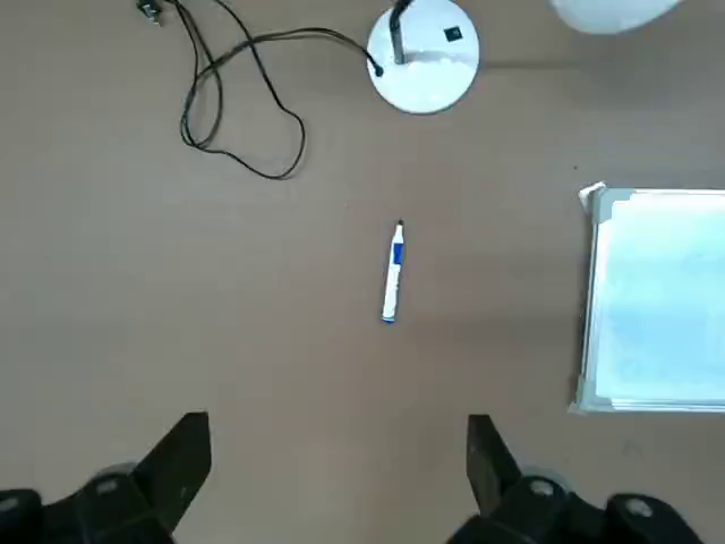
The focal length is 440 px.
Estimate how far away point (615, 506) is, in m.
0.090
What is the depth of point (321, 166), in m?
0.578
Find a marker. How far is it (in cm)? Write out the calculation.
Location: (393, 274)
Edge pixels: (387, 322), (401, 220)
Size in pixels = √((401 - 387)² + (322 - 220)²) = 103 px
Actual size ≈ 13.7 cm
Depth = focal length × actual size / size in pixels = 440 × 13.7 / 103 = 58.5 cm
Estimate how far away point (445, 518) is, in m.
0.628
